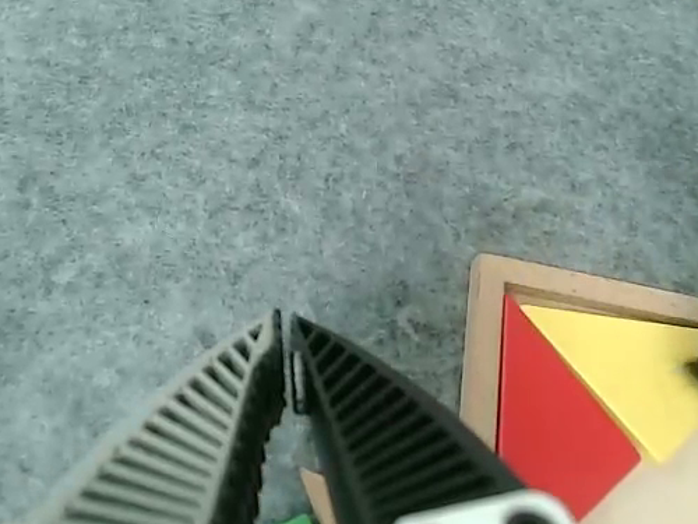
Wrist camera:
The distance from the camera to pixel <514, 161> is 222 millimetres.
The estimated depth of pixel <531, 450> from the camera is 194 millimetres.
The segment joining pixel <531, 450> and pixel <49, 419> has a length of 139 millimetres.
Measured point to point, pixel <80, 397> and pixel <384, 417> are 117 millimetres apart.
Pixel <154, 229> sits 196 millimetres from the camera.
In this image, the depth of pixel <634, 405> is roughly 204 millimetres.
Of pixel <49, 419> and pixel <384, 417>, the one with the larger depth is pixel <49, 419>.
